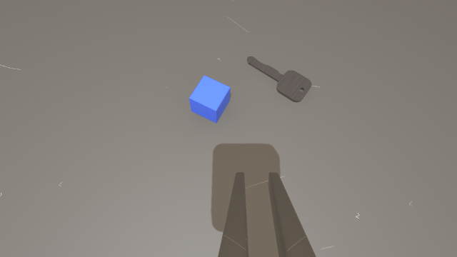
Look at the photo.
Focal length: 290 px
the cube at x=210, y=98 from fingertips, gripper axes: 2.6 cm left, 0.1 cm up and 8.6 cm forward
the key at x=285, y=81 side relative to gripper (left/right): right
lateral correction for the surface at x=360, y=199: right
